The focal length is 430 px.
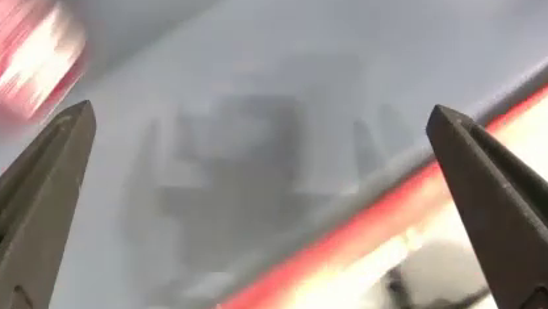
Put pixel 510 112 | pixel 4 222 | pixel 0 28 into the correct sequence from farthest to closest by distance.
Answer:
1. pixel 510 112
2. pixel 0 28
3. pixel 4 222

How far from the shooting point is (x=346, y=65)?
0.23 m

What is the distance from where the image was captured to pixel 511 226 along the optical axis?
0.323 feet

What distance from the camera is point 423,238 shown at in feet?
0.69

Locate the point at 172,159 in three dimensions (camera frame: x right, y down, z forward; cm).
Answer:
(-5.4, 0.3, 22.6)

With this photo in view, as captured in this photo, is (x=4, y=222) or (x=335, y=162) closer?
(x=4, y=222)

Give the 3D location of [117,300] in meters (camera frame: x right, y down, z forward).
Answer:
(-0.076, 0.071, 0.205)

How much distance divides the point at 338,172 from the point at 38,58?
0.16m

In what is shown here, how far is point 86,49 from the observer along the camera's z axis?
0.835 ft

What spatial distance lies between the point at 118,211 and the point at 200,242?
1.88 inches

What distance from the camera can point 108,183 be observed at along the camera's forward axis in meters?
0.23

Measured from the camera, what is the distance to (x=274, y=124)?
0.743 ft

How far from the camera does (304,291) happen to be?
0.20m

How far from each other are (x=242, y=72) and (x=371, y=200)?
9.7 cm

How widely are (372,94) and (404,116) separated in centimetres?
1.9

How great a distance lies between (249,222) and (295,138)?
0.05 meters

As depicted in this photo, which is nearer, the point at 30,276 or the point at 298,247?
the point at 30,276

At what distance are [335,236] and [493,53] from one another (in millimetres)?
123

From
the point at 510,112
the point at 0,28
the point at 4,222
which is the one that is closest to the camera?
the point at 4,222

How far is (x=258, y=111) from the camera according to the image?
23.0 cm

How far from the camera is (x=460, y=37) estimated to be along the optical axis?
0.762 ft

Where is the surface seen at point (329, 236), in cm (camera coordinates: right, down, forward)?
(2.5, 3.9, 20.8)

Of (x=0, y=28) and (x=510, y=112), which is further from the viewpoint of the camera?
(x=510, y=112)
